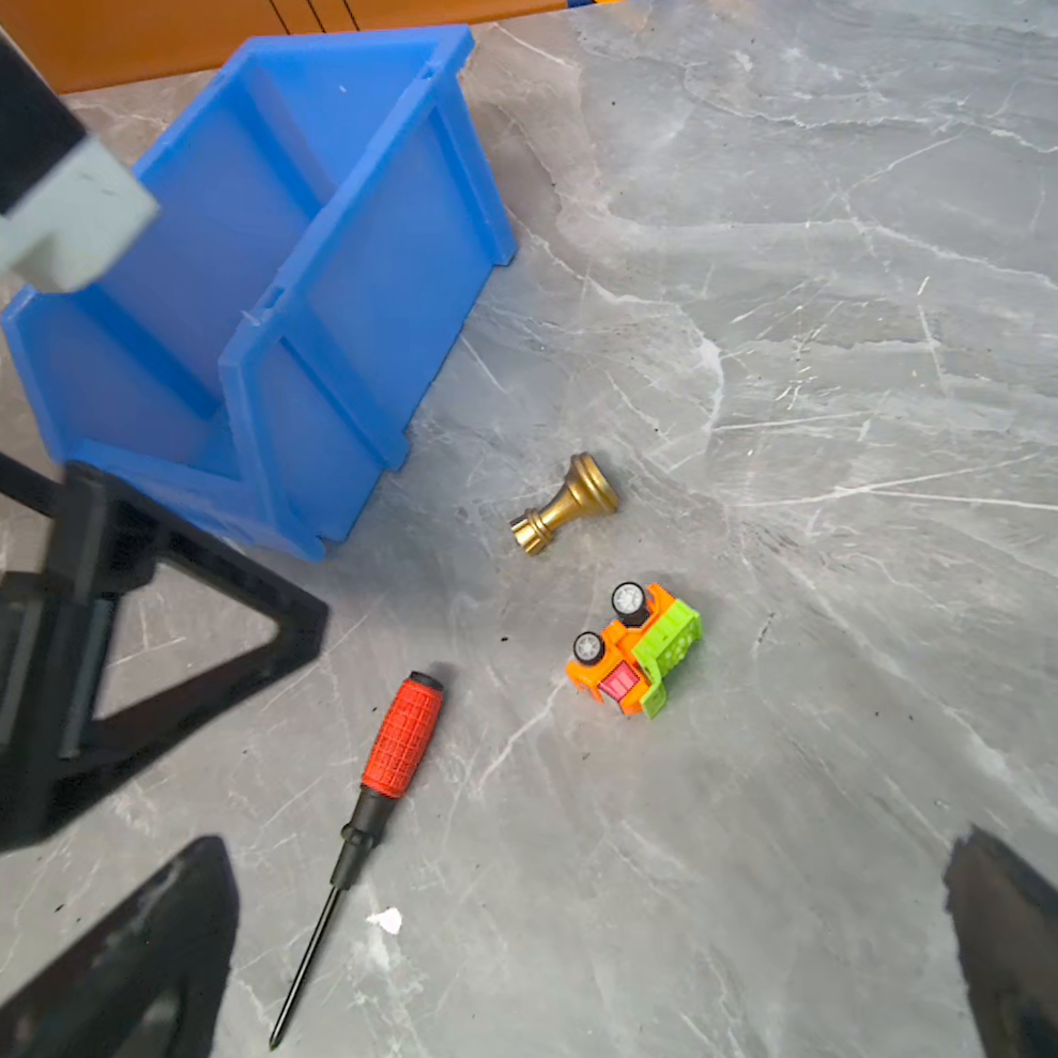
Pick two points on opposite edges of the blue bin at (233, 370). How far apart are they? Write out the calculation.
Actual span ≈ 18.7 cm
Edge pixels: (153, 145), (424, 391)
Span in the image = sqrt((424 - 153)^2 + (391 - 145)^2) = 366 px
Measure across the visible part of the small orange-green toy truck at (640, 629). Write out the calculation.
Actual span ≈ 4.4 cm
Edge pixels: (604, 700), (663, 588)
Span in the image = sqrt((663 - 604)^2 + (700 - 588)^2) = 127 px
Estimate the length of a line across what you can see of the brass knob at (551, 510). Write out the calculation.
Actual span ≈ 4.7 cm
Edge pixels: (514, 535), (605, 476)
Span in the image = sqrt((605 - 514)^2 + (535 - 476)^2) = 108 px
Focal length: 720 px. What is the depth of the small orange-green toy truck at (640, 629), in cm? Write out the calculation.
Depth = focal length * actual span / span in the image = 720 * 4.4 / 127 = 24.9 cm
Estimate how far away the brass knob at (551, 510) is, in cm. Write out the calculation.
Depth = focal length * actual span / span in the image = 720 * 4.7 / 108 = 31.3 cm
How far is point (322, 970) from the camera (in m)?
0.262
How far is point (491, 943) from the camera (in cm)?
25.3
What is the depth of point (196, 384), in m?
0.419
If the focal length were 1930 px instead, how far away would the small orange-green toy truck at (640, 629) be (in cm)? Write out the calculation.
Depth = focal length * actual span / span in the image = 1930 * 4.4 / 127 = 66.9 cm
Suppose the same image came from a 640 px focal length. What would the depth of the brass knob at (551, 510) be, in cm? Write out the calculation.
Depth = focal length * actual span / span in the image = 640 * 4.7 / 108 = 27.9 cm
